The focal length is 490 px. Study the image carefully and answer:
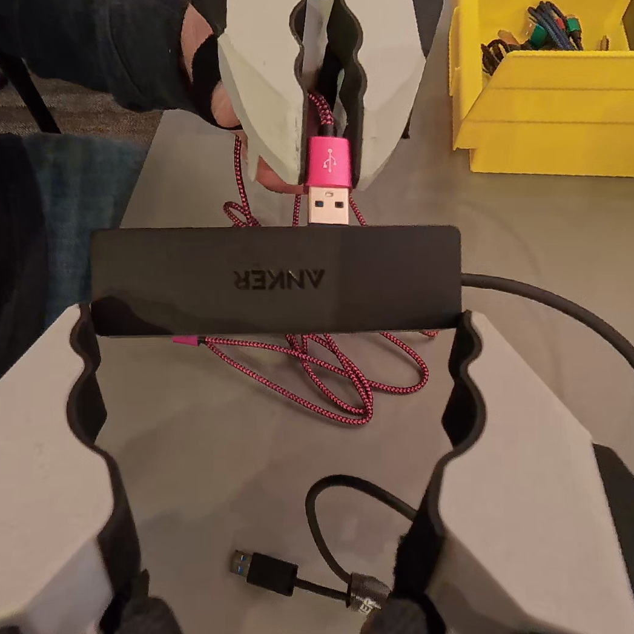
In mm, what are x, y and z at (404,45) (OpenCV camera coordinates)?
(27, -89, 174)

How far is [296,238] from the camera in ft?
0.474

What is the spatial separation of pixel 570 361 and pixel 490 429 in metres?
0.260

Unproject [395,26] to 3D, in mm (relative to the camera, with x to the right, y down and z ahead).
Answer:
(25, -98, 178)

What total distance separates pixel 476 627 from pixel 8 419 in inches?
3.27

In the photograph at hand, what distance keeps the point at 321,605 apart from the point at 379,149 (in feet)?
0.731

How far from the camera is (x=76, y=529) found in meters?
0.064

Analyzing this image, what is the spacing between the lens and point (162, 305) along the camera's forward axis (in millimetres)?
137

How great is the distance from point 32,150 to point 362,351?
0.336 meters

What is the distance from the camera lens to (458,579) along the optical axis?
0.219 ft

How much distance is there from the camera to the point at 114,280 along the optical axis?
13.5cm

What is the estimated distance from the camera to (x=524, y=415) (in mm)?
95

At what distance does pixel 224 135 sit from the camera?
1.420ft

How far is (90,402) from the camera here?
96mm

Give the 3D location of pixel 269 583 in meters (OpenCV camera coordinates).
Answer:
(-0.026, 0.140, 0.243)

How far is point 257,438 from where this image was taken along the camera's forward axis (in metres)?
0.293
